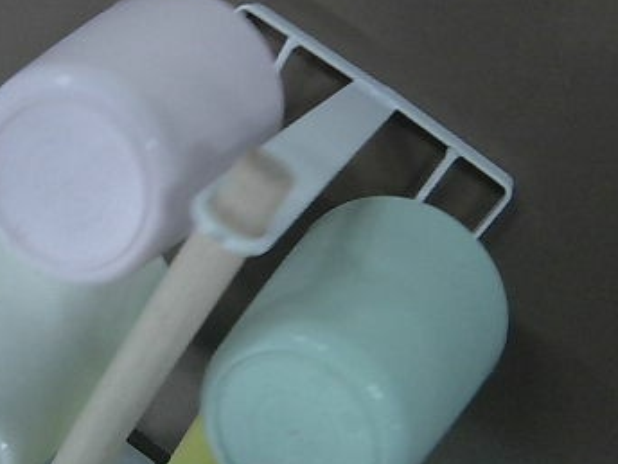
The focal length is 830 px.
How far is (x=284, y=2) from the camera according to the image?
0.331 m

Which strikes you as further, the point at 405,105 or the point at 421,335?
the point at 405,105

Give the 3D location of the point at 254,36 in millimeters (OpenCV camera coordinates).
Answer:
(-16, -57, 240)

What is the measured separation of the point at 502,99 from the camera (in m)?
0.322

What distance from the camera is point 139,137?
205 mm

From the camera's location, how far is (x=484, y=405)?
379 millimetres

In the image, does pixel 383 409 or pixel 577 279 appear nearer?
pixel 383 409

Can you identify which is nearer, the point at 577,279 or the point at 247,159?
the point at 247,159

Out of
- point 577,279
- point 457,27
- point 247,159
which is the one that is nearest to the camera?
point 247,159

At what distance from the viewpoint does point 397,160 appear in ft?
1.126

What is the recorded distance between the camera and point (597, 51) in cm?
30.6

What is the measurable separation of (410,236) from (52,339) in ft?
0.384

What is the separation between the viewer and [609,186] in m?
0.324

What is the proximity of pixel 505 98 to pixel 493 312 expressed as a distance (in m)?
0.108

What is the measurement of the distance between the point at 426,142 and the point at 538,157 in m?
0.042

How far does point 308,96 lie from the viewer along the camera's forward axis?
344mm

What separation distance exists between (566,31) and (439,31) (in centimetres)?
4.5

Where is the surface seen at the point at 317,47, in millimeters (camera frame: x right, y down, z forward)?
(3, -73, 330)

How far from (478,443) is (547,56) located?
17.7 cm

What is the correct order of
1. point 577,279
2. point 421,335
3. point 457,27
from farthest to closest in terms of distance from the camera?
point 577,279
point 457,27
point 421,335

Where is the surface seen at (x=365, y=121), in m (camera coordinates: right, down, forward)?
(0.020, -0.039, 0.293)

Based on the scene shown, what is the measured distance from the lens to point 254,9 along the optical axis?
33.1 cm

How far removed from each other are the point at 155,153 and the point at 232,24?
52 mm
